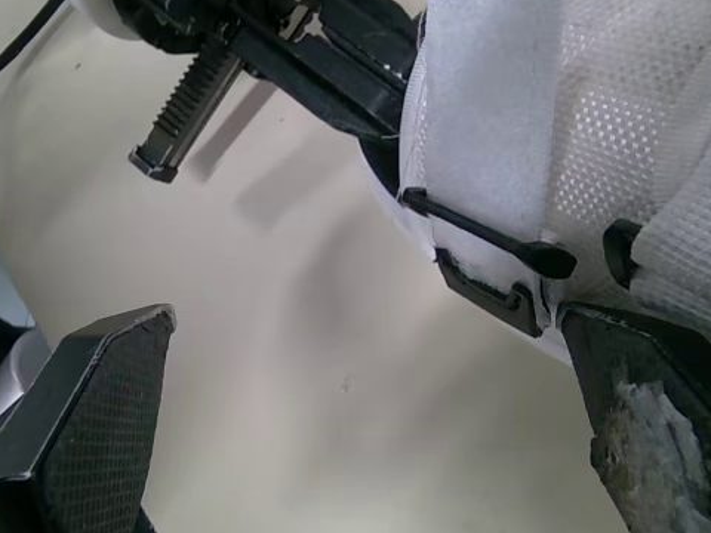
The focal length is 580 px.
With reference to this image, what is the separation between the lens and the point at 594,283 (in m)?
0.09

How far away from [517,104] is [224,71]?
3.94 inches

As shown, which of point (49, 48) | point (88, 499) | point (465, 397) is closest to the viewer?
point (88, 499)

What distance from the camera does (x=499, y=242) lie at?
3.64 inches

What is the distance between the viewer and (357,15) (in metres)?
0.13

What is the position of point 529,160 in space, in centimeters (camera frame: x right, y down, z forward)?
(2.5, -1.5, 8.5)

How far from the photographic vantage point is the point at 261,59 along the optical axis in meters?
0.14

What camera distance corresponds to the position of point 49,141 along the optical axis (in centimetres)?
26.8

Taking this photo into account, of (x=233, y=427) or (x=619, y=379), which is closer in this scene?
(x=619, y=379)

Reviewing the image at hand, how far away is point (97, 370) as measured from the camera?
0.229 ft

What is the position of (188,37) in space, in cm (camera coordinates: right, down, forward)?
(-4.5, -6.2, 15.3)

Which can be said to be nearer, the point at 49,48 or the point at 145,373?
the point at 145,373

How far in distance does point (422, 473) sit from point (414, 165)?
0.09m

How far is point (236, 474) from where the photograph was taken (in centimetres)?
17.2

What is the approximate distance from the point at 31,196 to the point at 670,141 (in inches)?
10.48

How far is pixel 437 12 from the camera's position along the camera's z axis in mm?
79

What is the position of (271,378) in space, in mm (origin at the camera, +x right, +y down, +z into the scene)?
(-27, 35, 179)

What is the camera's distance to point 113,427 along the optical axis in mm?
72

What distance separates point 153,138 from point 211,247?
0.05 metres

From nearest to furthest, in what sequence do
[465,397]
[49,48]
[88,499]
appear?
1. [88,499]
2. [465,397]
3. [49,48]

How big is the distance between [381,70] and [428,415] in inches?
3.51

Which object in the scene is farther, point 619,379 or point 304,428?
point 304,428

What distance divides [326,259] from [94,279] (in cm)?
10.5
